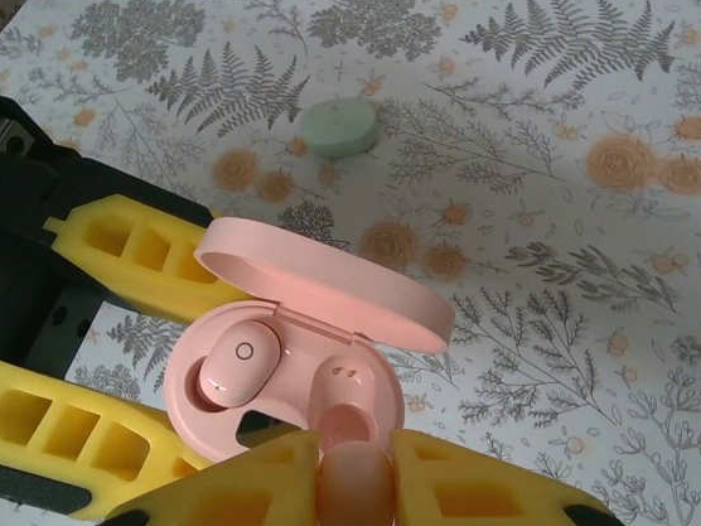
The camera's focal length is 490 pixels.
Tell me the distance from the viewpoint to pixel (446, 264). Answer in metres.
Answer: 0.344
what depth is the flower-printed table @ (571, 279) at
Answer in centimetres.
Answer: 32.4
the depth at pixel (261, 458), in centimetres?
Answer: 7.9
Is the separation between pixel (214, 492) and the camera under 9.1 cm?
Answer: yes
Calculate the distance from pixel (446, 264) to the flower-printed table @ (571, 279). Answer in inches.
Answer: 3.2
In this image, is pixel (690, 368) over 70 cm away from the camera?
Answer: no
